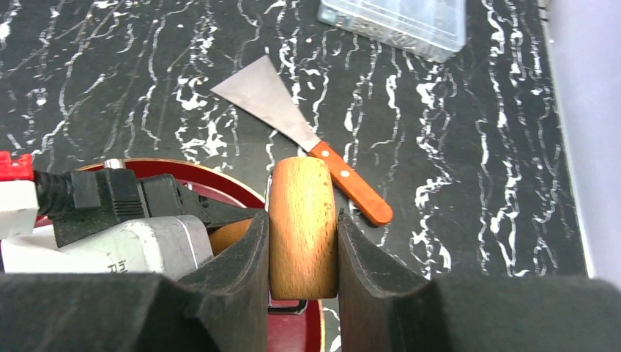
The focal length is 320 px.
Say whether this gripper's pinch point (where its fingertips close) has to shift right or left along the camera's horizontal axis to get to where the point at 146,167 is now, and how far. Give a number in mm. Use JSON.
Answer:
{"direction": "left", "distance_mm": 141}

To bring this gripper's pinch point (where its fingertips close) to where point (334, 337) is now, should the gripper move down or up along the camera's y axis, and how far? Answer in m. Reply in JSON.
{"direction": "down", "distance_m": 0.137}

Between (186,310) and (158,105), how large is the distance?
0.34 metres

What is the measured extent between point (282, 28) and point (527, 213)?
1.321 ft

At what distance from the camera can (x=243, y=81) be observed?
365mm

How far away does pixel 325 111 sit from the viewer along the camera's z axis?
0.38 m

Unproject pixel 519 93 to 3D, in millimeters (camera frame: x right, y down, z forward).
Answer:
(323, -132, 487)

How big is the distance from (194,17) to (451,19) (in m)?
0.34

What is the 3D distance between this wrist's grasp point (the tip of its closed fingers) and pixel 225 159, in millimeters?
205

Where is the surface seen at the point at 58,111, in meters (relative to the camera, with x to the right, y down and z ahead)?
(-0.245, -0.066, 0.304)

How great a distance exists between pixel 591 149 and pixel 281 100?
48.4 cm

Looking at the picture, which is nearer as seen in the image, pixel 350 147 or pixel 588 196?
pixel 350 147

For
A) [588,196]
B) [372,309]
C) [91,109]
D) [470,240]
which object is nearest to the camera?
[372,309]

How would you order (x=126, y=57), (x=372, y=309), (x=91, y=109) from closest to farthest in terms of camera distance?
1. (x=372, y=309)
2. (x=91, y=109)
3. (x=126, y=57)

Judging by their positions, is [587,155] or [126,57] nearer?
[126,57]

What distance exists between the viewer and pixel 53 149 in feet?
0.96

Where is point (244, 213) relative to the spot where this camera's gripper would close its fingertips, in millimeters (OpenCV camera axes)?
(-35, 5, 59)

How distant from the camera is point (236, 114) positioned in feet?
1.16

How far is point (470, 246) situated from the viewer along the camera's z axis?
0.38 m

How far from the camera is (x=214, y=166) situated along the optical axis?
328 millimetres

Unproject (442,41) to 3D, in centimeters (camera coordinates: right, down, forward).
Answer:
(17.6, -18.4, 42.1)

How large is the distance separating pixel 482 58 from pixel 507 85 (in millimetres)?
57

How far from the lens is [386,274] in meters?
0.08

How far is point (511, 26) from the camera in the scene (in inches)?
20.95

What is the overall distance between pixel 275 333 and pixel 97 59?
331 millimetres

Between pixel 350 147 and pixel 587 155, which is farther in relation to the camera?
pixel 587 155

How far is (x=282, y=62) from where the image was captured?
0.39m
